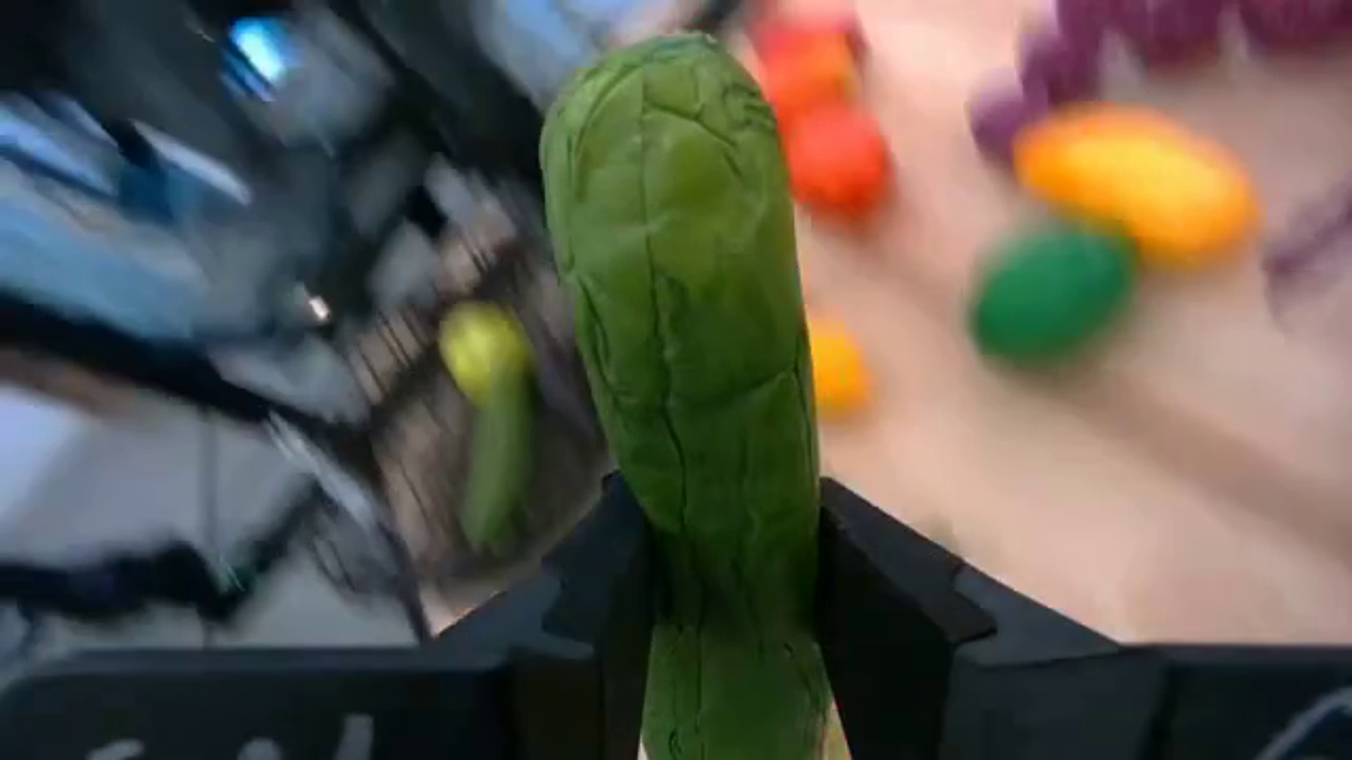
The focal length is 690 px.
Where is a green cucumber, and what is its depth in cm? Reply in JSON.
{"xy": [687, 362], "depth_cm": 7.6}
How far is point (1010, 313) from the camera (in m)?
0.345
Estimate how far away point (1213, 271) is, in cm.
34.8
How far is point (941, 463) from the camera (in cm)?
39.0
